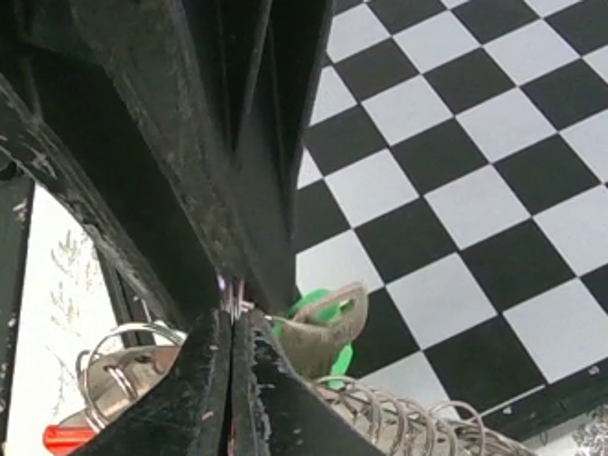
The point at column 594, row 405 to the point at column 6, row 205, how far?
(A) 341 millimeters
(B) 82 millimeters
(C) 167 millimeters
(A)
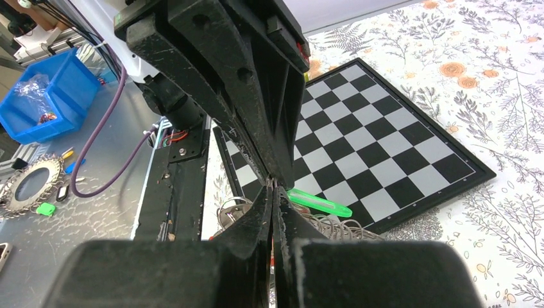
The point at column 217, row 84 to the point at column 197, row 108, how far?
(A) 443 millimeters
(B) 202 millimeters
(A)
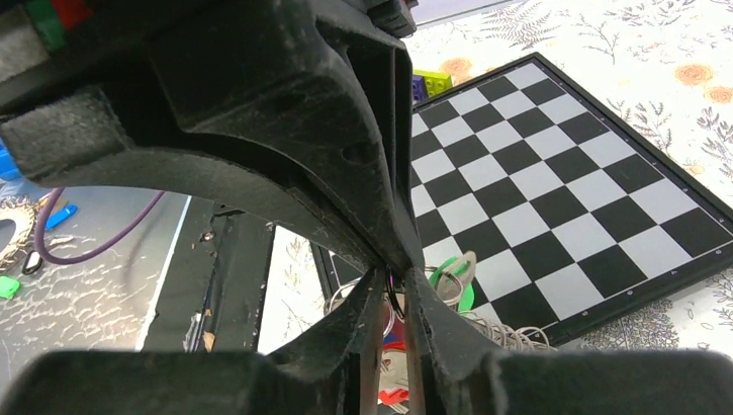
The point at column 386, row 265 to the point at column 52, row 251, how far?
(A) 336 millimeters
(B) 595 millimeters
(B)
